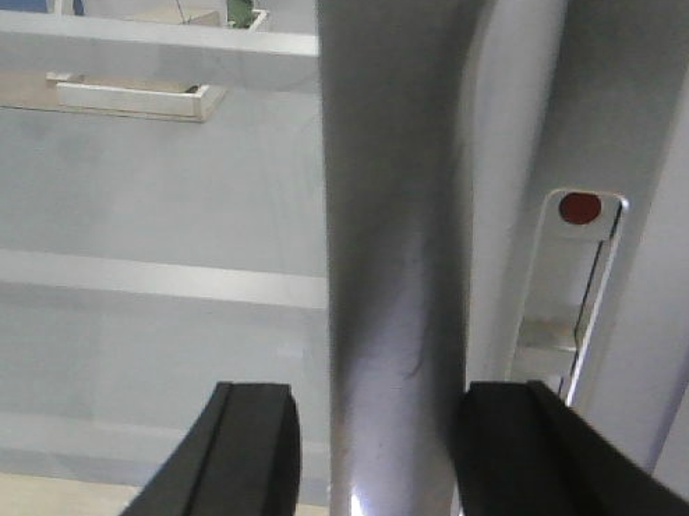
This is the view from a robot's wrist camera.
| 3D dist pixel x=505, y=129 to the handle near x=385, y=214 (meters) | 0.133 |
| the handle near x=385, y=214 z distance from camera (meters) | 0.085 |
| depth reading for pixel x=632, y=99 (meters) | 0.209 |
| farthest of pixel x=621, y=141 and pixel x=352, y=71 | pixel x=621, y=141 |
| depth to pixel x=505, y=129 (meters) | 0.206 |
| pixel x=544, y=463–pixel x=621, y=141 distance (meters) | 0.152 |
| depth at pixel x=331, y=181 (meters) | 0.086 |
